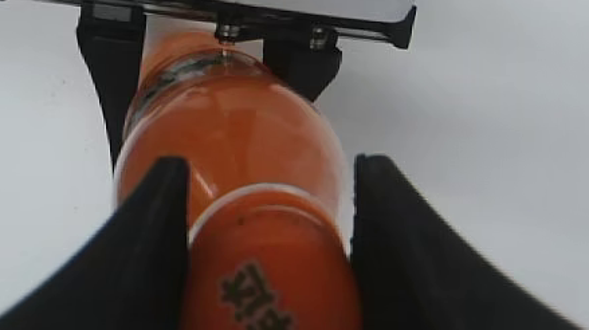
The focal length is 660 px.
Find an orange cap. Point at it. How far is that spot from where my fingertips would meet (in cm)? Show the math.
Where the fingertips would meet: at (274, 211), depth ~ 12.1 cm
Orange cap: at (273, 310), depth ~ 10.6 cm
Ahead = object depth - fingertip depth = 10.6 - 12.1 = -1.5 cm
Right of the fingertips ~ 0.0 cm
Down from the fingertips ~ 1.3 cm
Distance = sqrt(ahead**2 + right**2 + down**2) = sqrt((-1.5)**2 + 0.0**2 + 1.3**2) = 2.0 cm
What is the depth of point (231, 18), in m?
0.237
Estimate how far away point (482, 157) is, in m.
0.380
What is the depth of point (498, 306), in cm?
7.4
